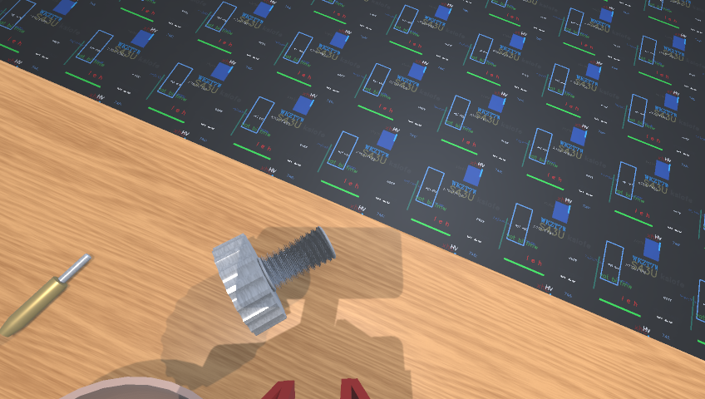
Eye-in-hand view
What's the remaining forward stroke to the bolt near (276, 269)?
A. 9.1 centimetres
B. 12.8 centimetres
A. 9.1 centimetres
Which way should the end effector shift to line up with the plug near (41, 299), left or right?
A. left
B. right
A. left
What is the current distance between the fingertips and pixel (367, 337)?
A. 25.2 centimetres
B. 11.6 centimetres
B. 11.6 centimetres
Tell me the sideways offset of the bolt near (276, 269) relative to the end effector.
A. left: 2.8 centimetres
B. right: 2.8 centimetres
A. left: 2.8 centimetres
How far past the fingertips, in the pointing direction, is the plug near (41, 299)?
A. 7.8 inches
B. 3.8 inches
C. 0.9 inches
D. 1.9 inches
B. 3.8 inches
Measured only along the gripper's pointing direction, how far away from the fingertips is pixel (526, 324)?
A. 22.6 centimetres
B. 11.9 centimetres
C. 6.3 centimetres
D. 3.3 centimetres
B. 11.9 centimetres
